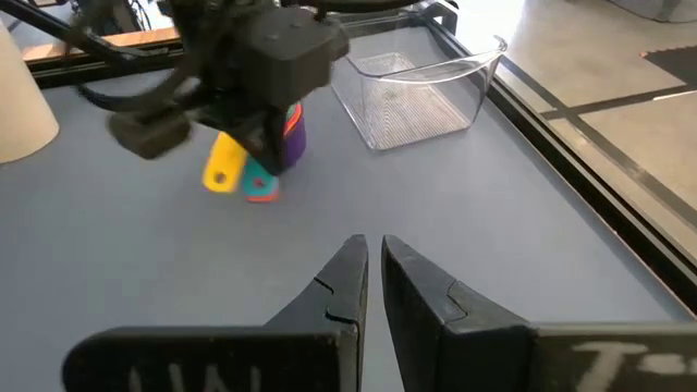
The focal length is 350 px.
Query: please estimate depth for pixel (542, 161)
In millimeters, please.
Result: 413 millimeters.
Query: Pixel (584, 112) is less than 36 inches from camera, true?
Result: No
